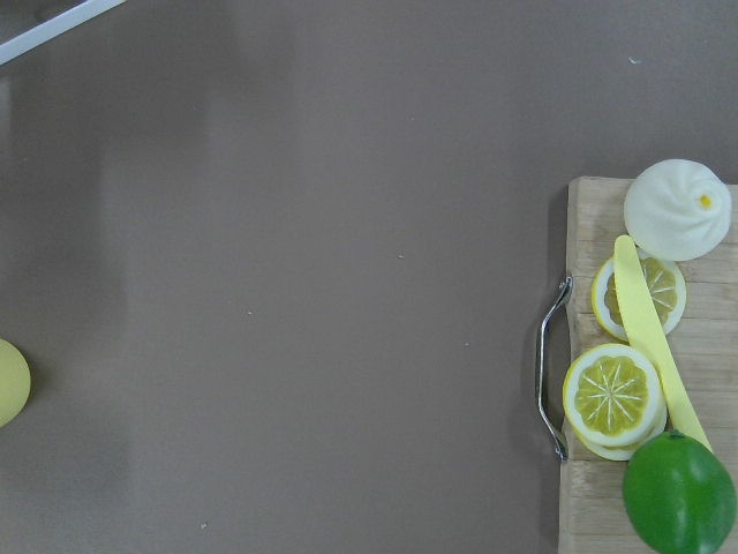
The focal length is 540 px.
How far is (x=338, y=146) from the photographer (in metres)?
0.336

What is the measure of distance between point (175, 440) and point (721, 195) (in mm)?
341

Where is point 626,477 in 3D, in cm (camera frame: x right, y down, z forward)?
(14.2, 10.9, 29.7)

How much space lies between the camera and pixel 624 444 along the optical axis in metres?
0.303

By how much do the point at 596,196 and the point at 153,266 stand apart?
0.898ft

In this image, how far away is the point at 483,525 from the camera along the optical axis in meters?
0.329

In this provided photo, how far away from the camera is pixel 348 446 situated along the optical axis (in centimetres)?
32.8

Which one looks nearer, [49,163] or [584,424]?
[584,424]

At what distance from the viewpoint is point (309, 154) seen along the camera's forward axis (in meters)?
0.335

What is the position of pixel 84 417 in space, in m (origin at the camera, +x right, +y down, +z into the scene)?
(-0.171, 0.082, 0.321)

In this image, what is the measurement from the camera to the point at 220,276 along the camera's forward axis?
32.9cm

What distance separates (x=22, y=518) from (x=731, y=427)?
16.94 inches

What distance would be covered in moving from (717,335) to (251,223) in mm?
294

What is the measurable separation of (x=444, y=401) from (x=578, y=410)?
7.7 centimetres

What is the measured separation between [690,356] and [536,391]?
95mm

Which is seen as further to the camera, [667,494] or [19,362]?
[19,362]

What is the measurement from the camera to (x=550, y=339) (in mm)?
337

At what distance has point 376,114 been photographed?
1.109ft

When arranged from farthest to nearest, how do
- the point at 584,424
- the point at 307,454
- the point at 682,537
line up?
the point at 307,454, the point at 584,424, the point at 682,537

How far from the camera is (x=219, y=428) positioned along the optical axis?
1.065ft

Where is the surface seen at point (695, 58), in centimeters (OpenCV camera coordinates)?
(21.4, -14.6, 35.0)

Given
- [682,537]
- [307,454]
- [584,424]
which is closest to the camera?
[682,537]
